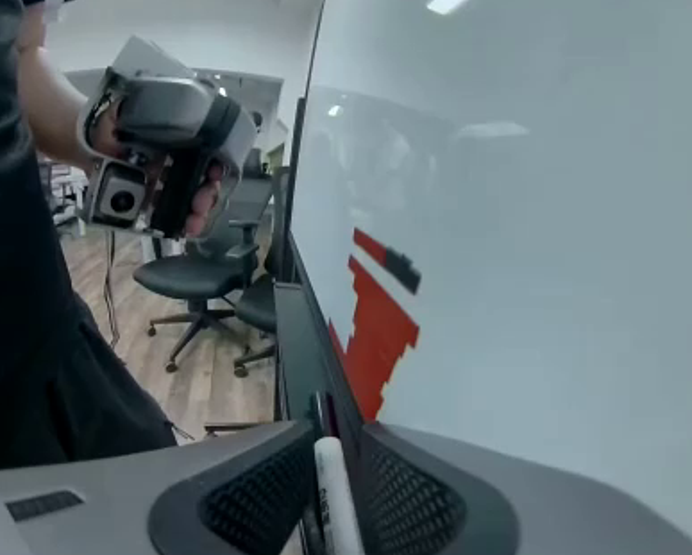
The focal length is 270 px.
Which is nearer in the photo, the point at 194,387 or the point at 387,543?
the point at 387,543

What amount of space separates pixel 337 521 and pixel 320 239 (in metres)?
0.278

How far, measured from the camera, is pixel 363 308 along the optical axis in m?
0.179

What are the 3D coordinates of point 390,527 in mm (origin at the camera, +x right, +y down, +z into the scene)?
(16, 89, 75)

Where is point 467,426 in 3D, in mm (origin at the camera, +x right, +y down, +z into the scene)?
(42, 51, 81)

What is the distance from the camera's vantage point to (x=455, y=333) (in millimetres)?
94

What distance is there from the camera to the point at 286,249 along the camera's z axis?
2.369ft

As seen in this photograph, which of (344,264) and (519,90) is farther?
(344,264)

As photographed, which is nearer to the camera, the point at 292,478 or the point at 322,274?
the point at 292,478

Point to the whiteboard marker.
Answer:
(338, 546)

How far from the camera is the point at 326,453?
105mm

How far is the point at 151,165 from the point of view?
0.501ft

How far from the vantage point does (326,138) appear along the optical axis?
335 mm

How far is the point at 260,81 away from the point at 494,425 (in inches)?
155.43

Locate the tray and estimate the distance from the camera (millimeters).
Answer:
(303, 357), 231 millimeters

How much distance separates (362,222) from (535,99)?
0.140 m

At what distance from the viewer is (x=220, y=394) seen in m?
1.144

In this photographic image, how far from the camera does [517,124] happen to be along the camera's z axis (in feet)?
0.228

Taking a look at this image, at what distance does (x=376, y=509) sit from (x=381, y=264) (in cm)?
12.3
